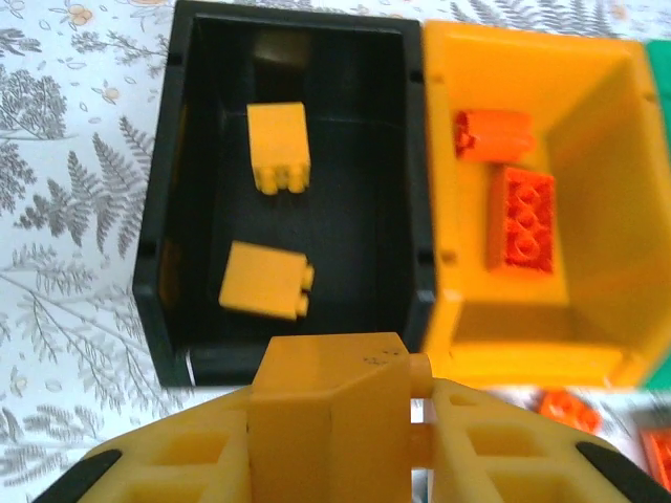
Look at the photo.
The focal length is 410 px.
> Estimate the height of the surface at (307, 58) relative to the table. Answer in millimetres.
Its height is 56 mm.
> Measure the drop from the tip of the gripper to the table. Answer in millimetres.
I'd estimate 140 mm.
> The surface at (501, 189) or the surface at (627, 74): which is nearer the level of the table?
The surface at (501, 189) is lower.
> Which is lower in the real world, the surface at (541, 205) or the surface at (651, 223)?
It's the surface at (541, 205).
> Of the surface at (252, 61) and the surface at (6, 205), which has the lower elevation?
It's the surface at (6, 205).
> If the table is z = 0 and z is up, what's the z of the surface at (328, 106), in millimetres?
It's 16 mm up.
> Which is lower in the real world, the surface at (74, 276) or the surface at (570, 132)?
The surface at (74, 276) is lower.
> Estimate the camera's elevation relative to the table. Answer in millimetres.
The camera is at 239 mm.
